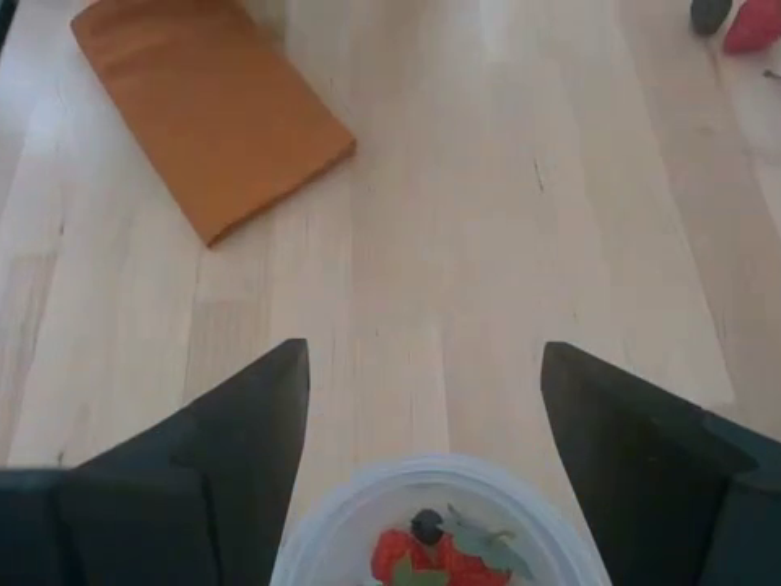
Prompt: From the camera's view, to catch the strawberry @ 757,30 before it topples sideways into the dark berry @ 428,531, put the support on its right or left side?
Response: Left.

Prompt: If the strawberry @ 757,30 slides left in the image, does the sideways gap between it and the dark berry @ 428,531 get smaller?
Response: Yes.

